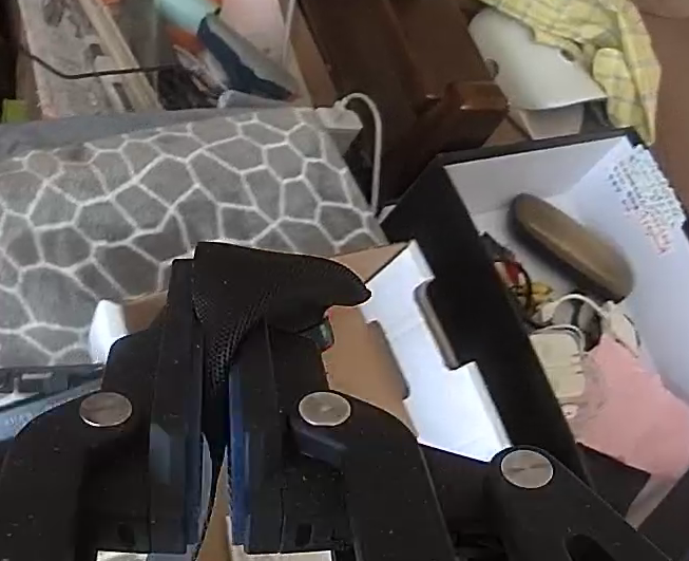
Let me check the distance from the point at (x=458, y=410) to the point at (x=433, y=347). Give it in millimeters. Approximately 39 mm.
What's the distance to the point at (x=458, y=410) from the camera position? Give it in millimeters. Around 360 mm.
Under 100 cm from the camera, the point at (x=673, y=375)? Yes
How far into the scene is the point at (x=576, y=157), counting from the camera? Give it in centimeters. About 60 cm.
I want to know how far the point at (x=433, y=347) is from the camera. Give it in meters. Estimated at 0.37 m.
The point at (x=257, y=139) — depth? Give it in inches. About 17 in from the camera.
